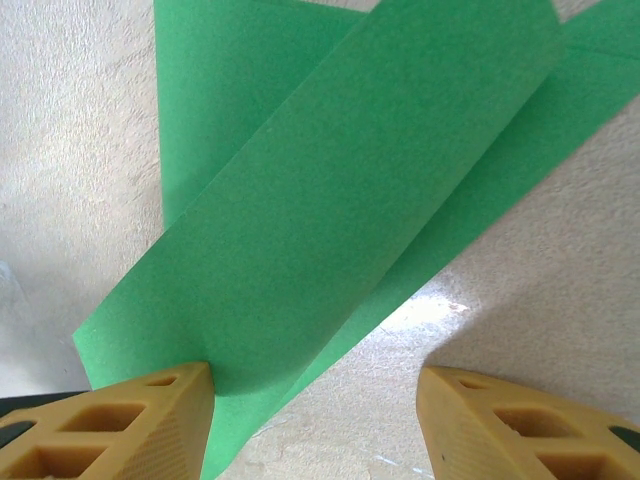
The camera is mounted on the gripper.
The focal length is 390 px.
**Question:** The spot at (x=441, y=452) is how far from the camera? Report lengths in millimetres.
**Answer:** 84

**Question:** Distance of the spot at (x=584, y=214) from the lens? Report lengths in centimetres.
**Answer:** 6.2

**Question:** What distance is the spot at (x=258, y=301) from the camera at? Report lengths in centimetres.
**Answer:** 8.4

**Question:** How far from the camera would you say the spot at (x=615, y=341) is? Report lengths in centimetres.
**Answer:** 6.9

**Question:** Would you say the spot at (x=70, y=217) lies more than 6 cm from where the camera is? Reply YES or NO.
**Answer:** YES

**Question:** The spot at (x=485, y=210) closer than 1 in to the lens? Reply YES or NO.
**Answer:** NO

